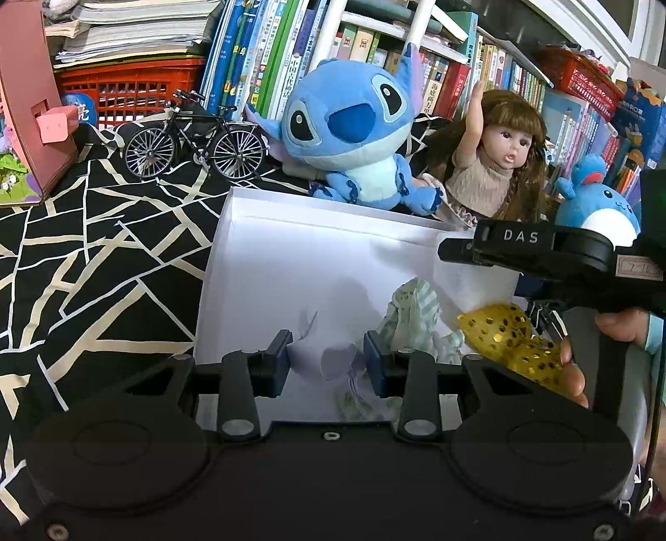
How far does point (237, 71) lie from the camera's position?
318 millimetres

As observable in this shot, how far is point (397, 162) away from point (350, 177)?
0.06 m

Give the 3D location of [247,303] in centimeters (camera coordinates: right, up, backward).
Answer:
(-5.7, -2.8, -20.8)

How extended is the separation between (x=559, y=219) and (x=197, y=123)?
589 mm

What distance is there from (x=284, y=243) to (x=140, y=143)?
207 millimetres

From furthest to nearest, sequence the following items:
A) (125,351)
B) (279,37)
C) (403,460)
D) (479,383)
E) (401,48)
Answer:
1. (401,48)
2. (279,37)
3. (125,351)
4. (479,383)
5. (403,460)

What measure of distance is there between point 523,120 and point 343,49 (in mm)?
257

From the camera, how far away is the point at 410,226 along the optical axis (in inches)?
12.64

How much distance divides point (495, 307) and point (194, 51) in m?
0.41

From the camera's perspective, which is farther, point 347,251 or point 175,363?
point 347,251

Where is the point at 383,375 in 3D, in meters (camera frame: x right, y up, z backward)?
(0.017, -0.037, -0.096)

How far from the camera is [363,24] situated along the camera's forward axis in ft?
1.05

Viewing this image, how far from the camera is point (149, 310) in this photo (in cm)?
17.8

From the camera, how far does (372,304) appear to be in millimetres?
240

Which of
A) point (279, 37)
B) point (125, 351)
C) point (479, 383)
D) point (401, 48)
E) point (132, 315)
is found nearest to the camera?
point (479, 383)

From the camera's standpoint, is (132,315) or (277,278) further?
(277,278)

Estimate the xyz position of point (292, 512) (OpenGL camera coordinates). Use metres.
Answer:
(-0.006, -0.040, -0.038)

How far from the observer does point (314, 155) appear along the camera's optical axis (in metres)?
0.31

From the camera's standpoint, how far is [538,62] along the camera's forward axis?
0.48 meters

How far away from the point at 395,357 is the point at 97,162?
1.336ft

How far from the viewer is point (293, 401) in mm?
155

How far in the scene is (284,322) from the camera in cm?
20.4
